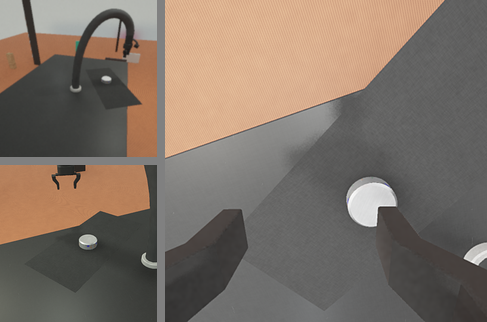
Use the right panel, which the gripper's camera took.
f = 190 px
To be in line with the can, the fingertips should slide 0.075 meters to the right.
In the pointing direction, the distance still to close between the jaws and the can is 0.207 meters.
